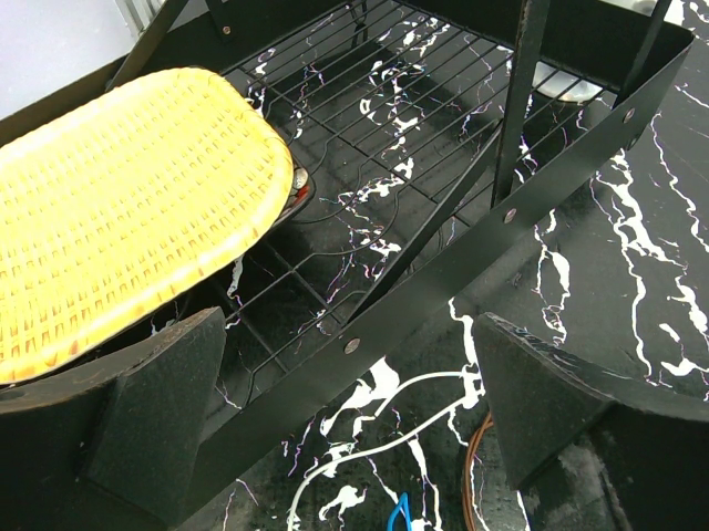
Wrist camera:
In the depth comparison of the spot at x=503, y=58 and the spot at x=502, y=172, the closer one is the spot at x=502, y=172.
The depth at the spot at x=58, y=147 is 28.5cm.
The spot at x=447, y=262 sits 18.4cm from the camera.
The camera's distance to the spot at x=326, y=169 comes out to 31.5cm.
